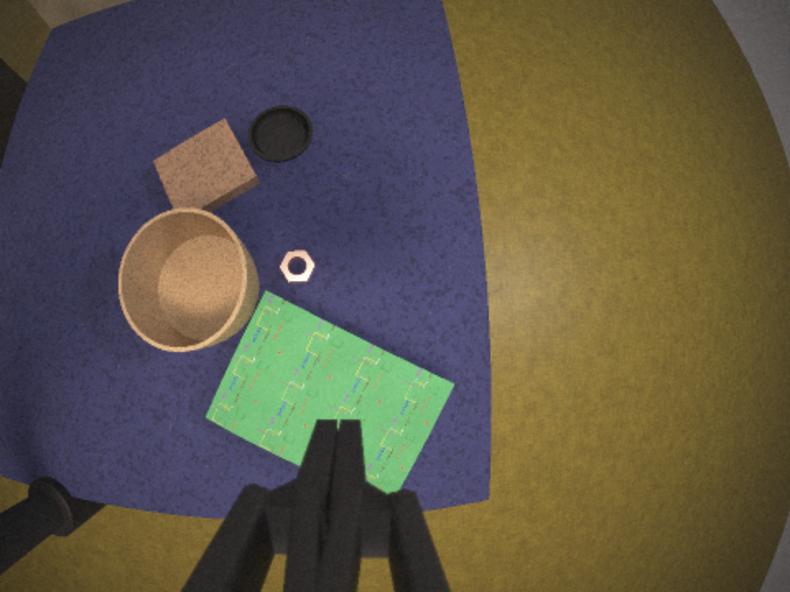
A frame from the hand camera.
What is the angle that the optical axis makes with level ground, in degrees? 79
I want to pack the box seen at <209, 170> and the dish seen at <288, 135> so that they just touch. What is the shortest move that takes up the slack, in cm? 1.0
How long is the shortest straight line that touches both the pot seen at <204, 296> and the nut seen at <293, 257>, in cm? 2.5
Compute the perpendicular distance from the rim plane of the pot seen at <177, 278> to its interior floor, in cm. 7.7
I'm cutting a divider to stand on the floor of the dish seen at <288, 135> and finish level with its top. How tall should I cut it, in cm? 1.3
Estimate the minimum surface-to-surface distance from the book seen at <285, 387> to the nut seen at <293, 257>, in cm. 1.9
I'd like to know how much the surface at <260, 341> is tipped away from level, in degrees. 0
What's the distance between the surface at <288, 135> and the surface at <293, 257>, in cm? 15.5
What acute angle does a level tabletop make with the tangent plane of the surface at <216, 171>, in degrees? 0
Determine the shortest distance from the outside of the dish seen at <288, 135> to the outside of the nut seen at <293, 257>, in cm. 10.8
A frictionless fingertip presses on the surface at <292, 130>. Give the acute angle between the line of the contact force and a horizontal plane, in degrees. 89
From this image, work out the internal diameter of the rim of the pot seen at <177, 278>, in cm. 12.5
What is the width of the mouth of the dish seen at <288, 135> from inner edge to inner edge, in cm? 6.8
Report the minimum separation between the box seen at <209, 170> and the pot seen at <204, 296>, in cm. 1.2
